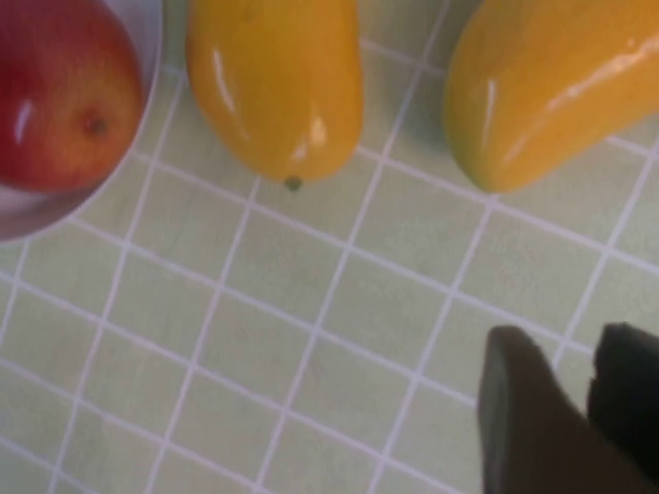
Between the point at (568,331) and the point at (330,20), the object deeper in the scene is the point at (568,331).
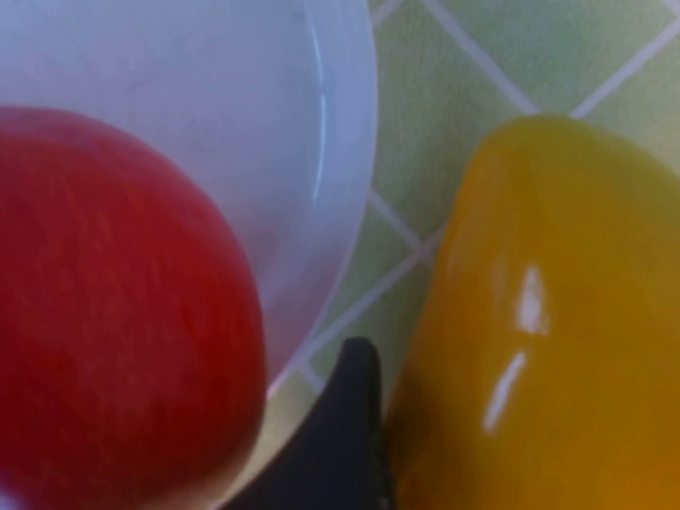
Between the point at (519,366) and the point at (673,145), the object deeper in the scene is the point at (673,145).
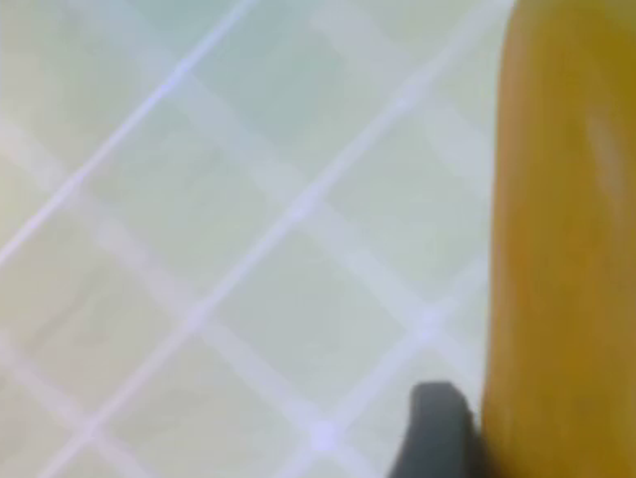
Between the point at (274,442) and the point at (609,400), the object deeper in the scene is the point at (274,442).
